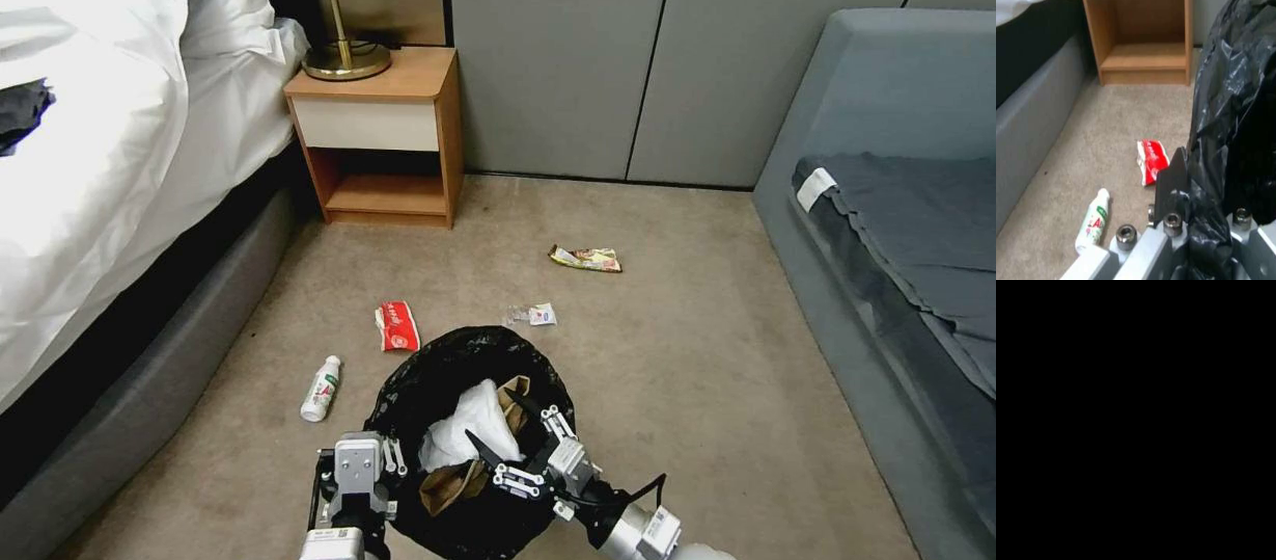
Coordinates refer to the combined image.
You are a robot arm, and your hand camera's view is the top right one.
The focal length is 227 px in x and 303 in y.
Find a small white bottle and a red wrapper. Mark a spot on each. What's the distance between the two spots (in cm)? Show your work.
Small white bottle: at (1093, 222), depth ≈ 51.0 cm
Red wrapper: at (1151, 159), depth ≈ 63.1 cm
Offset across the image ≈ 16.7 cm
Depth offset = 63.1 - 51.0 = 12.1 cm
Straight-line distance = √(offset across the image² + depth offset²) = √(16.7² + 12.1²) = 20.6 cm
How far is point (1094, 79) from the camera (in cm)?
102.8
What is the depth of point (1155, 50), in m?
1.005
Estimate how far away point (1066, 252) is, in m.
0.525
